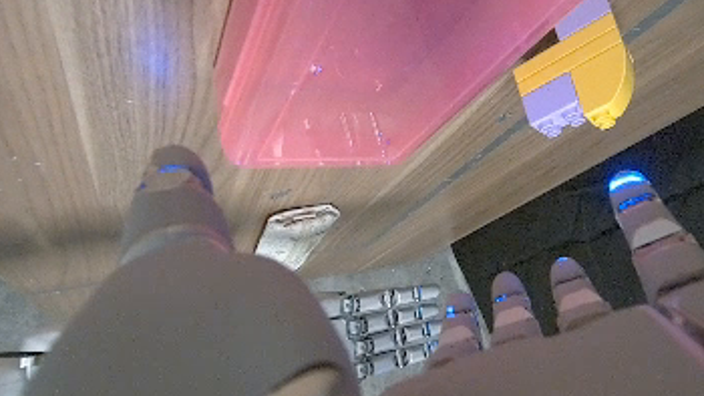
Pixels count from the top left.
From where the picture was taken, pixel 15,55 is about 228 millimeters away.
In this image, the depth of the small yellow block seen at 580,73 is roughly 265 millimeters.
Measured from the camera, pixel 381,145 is 282 millimeters away.
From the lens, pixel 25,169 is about 322 millimeters away.
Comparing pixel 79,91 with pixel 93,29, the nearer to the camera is pixel 93,29.
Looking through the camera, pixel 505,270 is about 962 millimeters away.
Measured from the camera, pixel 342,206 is 545 millimeters away.
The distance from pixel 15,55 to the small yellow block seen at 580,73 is 298 millimeters.
